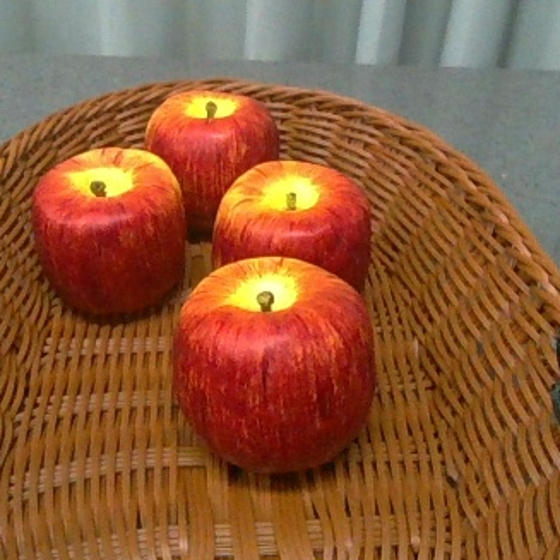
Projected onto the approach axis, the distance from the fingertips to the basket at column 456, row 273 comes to 15.6 centimetres.
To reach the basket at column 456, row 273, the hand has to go right.
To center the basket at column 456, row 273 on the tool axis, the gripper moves 10.3 centimetres right and 11.2 centimetres down.
